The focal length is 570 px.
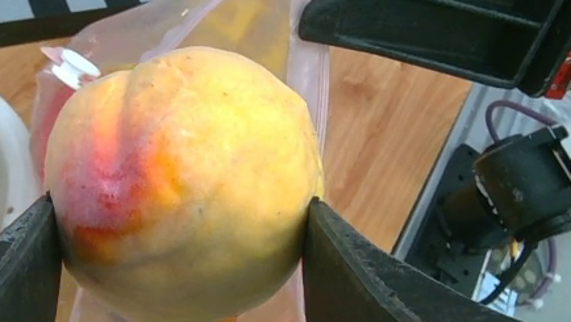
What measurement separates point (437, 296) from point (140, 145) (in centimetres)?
6.4

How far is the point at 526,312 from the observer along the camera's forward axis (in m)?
0.611

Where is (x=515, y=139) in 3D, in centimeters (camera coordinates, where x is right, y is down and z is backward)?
(19.2, -1.9, -52.2)

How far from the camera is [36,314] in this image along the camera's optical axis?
103 mm

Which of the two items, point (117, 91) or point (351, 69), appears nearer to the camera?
point (117, 91)

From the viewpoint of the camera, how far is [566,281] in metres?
0.650

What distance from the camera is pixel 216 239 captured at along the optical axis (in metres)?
0.121

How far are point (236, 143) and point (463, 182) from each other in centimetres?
55.8

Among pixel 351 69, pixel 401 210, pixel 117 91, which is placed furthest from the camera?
pixel 351 69

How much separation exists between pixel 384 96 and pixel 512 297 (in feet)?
0.805

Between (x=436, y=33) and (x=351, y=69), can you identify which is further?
(x=351, y=69)

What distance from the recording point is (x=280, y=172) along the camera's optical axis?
0.428 feet

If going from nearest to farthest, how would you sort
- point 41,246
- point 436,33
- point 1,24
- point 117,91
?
point 41,246 < point 117,91 < point 436,33 < point 1,24

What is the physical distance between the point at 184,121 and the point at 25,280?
0.152 ft

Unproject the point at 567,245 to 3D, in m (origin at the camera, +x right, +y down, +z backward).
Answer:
(0.302, 0.091, -0.678)

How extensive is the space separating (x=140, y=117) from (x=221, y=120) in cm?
1.8

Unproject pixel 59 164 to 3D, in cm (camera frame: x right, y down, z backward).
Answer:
(-5.2, 0.1, -12.4)

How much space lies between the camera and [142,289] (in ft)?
0.406

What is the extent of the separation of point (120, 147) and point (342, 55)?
579 millimetres

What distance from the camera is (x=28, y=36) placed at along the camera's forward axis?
50.1 centimetres

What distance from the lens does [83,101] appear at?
132 mm

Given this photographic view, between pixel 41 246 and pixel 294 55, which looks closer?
pixel 41 246

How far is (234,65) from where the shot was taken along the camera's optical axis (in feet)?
0.451
